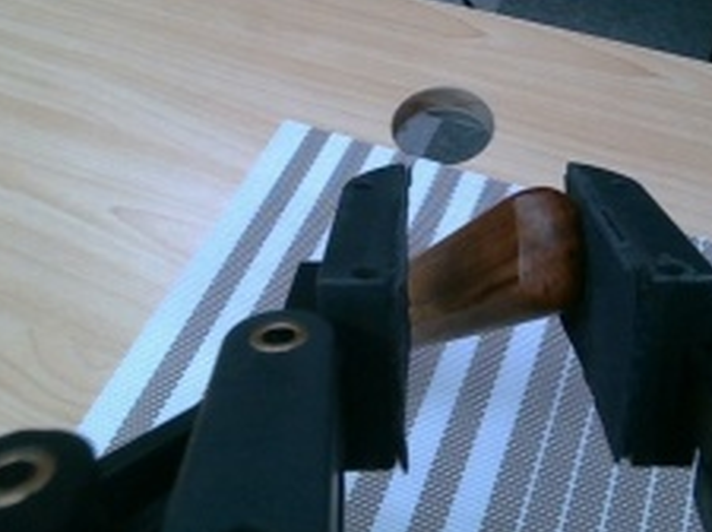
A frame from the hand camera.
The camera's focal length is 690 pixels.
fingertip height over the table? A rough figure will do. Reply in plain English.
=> I'd estimate 6 inches.
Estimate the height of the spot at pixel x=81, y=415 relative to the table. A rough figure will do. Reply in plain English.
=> Its height is 0 inches.
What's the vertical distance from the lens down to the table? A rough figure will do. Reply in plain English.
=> The camera is at 10 inches.
